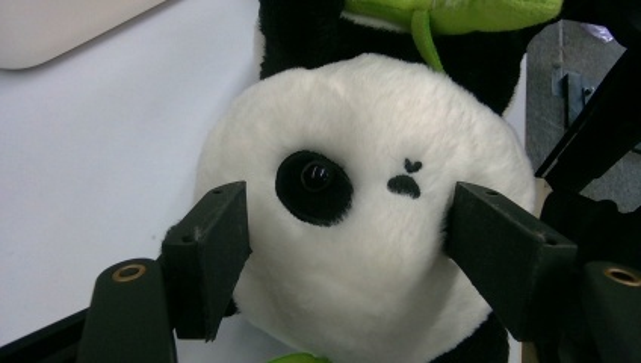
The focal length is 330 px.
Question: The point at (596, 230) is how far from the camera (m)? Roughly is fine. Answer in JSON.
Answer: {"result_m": 0.33}

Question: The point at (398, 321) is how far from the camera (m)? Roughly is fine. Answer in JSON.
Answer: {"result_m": 0.10}

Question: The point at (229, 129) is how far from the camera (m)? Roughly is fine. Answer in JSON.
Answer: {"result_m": 0.10}

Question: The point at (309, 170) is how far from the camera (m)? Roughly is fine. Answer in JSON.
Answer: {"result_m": 0.10}

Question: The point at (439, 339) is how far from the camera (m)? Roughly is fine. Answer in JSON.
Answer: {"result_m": 0.11}

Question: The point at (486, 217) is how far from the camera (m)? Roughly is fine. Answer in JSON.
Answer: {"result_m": 0.08}

